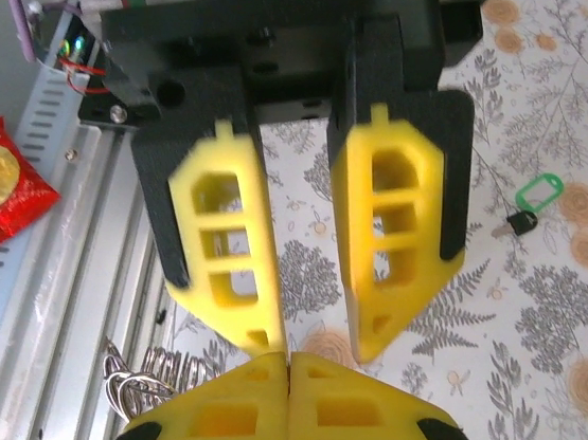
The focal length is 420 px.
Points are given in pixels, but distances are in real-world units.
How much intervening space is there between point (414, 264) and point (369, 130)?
0.034 m

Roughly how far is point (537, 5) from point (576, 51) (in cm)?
6.4

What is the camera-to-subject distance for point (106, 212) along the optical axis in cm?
31.7

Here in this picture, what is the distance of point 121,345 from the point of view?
28.6 centimetres

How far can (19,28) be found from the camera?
0.277m

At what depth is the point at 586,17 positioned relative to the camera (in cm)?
43.1

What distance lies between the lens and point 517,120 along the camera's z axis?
37.8 cm

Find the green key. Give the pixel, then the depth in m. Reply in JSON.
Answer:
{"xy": [539, 191], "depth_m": 0.352}

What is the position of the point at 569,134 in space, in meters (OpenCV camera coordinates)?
(0.249, -0.077, 0.376)

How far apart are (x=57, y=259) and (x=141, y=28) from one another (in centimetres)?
26.8

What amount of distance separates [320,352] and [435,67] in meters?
0.241

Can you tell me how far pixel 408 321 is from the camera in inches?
4.06

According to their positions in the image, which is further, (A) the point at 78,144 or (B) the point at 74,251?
(A) the point at 78,144

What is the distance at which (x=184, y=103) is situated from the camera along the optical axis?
9.1cm

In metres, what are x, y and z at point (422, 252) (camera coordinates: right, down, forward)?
(0.030, 0.008, 0.098)

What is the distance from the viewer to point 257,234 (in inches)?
3.75

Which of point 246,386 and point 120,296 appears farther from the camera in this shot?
point 120,296
